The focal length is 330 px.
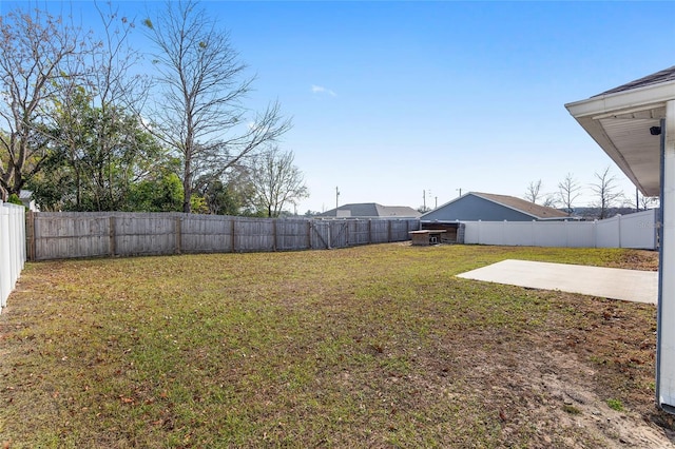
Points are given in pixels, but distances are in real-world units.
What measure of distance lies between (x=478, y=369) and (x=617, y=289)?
17.2 feet

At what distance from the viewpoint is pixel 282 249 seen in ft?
51.2

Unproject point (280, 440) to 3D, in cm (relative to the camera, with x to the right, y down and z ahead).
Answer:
(-38, 141, 219)

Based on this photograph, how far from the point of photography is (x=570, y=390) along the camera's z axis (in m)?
2.84

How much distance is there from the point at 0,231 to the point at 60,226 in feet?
22.3

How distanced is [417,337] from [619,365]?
1.95m

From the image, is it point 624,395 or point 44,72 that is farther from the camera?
point 44,72

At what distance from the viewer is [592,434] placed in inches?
88.0

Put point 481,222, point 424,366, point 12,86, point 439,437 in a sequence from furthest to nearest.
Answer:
point 481,222 > point 12,86 > point 424,366 > point 439,437

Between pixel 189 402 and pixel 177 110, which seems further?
pixel 177 110

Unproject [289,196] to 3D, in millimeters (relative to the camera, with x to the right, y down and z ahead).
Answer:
(-4914, -2862, 34188)

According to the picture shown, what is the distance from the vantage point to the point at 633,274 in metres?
8.22

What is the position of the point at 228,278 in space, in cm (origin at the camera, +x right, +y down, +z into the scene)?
(-261, 130, 800)

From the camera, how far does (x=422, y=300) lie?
5688 mm

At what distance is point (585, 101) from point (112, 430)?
425cm

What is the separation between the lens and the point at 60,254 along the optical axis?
34.5 ft

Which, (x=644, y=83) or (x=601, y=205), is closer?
(x=644, y=83)

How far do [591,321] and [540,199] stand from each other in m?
47.7

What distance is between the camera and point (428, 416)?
8.00ft

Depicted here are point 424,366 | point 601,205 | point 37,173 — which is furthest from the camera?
point 601,205

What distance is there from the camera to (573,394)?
277cm

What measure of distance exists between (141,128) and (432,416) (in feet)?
60.1

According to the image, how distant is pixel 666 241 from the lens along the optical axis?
243cm
